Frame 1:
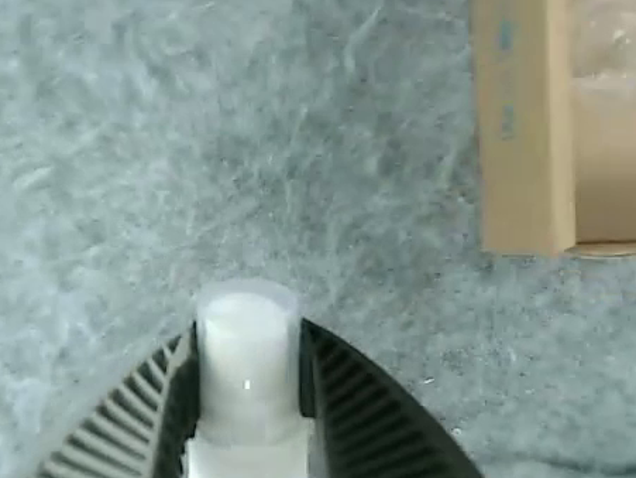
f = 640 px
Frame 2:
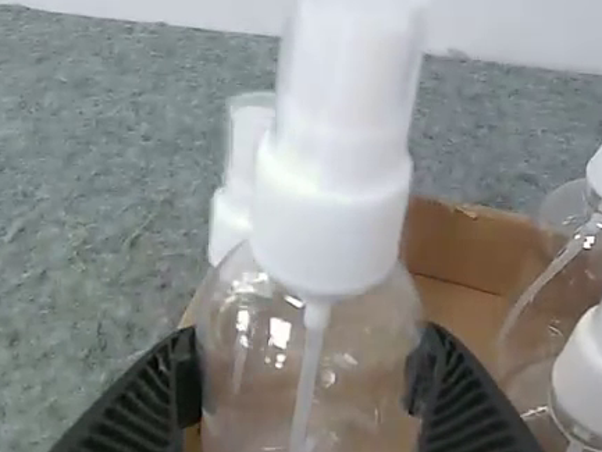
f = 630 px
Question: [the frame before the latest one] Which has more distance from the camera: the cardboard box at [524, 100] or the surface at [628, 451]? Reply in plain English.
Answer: Between the surface at [628, 451] and the cardboard box at [524, 100], the object deeper in the scene is the surface at [628, 451].

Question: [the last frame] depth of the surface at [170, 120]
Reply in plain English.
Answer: From the lens, the surface at [170, 120] is about 0.363 meters away.

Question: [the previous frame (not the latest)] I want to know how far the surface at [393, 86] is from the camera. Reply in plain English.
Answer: The camera depth at the surface at [393, 86] is 0.216 meters.

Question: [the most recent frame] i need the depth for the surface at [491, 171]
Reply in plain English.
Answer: The camera is separated from the surface at [491, 171] by 0.327 meters.

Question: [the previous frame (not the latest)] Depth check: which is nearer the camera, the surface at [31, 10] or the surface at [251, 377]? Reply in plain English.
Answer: Of the surface at [31, 10] and the surface at [251, 377], the shallower in depth is the surface at [251, 377].

